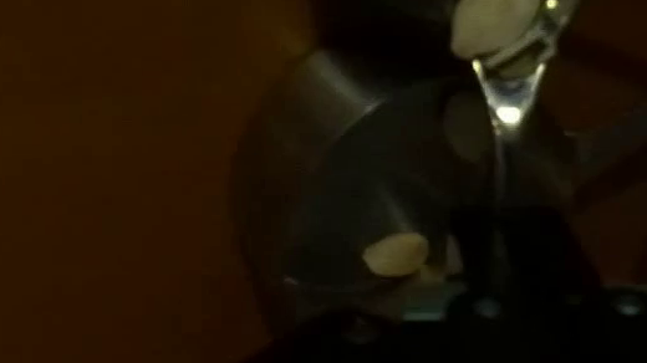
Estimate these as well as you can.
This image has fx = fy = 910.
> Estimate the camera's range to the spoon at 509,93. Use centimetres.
16.6
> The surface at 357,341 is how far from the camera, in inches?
4.6
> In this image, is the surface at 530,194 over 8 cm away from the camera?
yep
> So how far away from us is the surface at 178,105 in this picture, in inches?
7.6
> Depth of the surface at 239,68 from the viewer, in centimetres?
19.5
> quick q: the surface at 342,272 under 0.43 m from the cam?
yep
